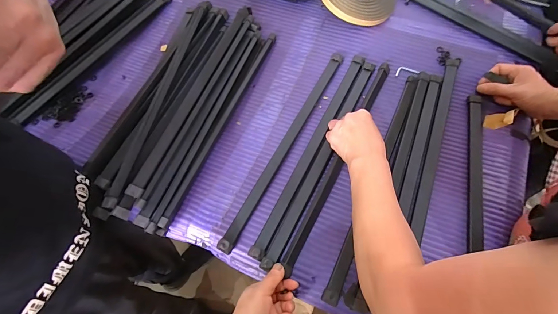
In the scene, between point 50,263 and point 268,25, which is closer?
point 50,263

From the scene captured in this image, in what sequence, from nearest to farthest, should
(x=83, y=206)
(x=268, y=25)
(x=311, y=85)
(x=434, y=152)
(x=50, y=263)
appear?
(x=50, y=263)
(x=83, y=206)
(x=434, y=152)
(x=311, y=85)
(x=268, y=25)

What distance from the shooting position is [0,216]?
304mm

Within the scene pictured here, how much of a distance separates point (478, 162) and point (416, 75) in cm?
20.2

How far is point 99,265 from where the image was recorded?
461 mm

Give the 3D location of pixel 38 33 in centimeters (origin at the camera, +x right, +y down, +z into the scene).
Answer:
(-17.4, -8.9, 20.6)

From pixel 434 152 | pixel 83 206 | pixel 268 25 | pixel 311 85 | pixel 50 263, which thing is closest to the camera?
pixel 50 263

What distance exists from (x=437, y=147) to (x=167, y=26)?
665 mm

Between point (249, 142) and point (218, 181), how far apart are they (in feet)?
0.316

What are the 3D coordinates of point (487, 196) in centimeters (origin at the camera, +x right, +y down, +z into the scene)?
(34.2, 6.5, 46.4)

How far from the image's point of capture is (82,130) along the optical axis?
0.589 meters

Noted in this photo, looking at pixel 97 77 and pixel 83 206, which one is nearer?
pixel 83 206

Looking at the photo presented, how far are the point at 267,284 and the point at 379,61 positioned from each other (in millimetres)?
491

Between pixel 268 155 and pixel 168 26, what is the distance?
0.441m

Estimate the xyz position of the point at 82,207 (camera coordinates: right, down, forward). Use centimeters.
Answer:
(-30.3, 7.7, 44.1)

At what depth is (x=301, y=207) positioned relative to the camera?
47.9cm

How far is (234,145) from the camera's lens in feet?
1.804

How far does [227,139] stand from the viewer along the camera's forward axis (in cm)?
55.6

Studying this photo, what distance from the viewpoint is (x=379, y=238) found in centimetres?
29.9

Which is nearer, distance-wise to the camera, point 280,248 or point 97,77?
point 280,248

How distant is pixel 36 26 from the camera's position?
0.202m

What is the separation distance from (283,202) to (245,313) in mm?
178

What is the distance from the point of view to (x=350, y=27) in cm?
63.4
